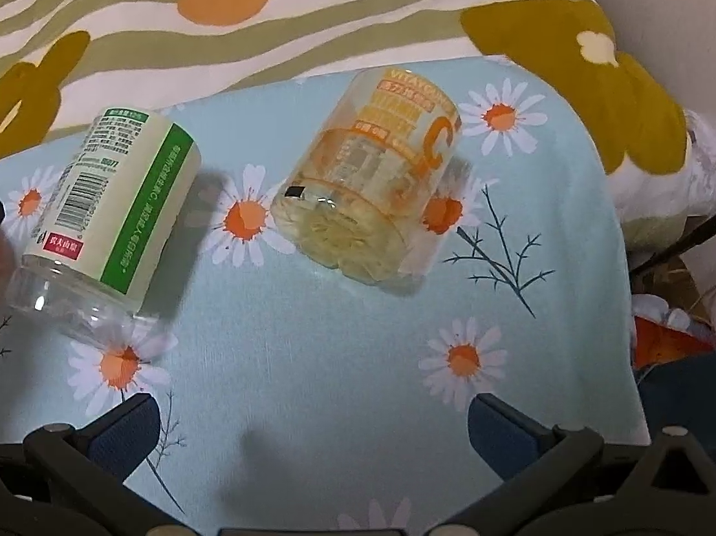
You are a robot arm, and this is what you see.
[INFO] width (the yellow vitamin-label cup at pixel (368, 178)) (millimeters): 53
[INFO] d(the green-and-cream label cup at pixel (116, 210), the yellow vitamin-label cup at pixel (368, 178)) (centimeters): 10
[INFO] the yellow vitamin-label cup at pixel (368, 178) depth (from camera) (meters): 0.18
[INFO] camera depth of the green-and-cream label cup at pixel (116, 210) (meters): 0.19
